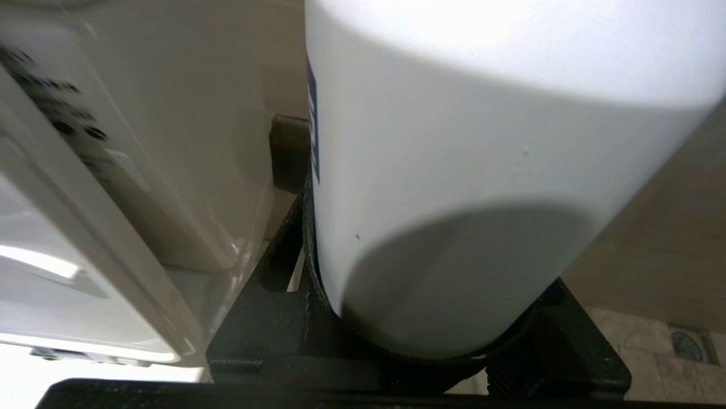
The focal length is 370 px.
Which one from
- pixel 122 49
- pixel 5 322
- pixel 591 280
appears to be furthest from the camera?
pixel 591 280

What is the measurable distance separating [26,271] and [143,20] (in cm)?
14.6

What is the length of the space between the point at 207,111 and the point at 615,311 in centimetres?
94.9

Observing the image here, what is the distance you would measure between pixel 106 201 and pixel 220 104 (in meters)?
0.10

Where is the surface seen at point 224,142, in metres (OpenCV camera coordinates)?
(-0.108, -0.048, 0.282)

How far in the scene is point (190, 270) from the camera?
34.9cm

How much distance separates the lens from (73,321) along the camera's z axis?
0.803ft

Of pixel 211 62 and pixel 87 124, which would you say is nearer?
pixel 87 124

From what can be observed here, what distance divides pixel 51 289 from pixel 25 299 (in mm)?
29

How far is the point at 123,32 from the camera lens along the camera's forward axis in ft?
0.48

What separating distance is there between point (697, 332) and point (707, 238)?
0.42 metres

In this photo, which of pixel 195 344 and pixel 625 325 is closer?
pixel 195 344

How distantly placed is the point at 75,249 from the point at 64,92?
0.243 feet

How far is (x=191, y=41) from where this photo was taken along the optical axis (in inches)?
8.06

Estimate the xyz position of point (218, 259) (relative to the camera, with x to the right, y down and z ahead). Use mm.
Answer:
(-135, 51, 335)

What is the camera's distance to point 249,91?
31.5 cm

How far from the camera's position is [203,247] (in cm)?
30.5

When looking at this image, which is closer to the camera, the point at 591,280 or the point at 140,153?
the point at 140,153

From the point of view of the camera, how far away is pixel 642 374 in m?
0.76

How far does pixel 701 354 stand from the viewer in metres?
0.79

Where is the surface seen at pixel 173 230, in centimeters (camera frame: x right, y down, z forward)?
(-14.2, 1.9, 26.8)

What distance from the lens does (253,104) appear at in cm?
33.1

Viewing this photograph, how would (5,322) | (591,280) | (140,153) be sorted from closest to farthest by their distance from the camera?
(140,153)
(5,322)
(591,280)
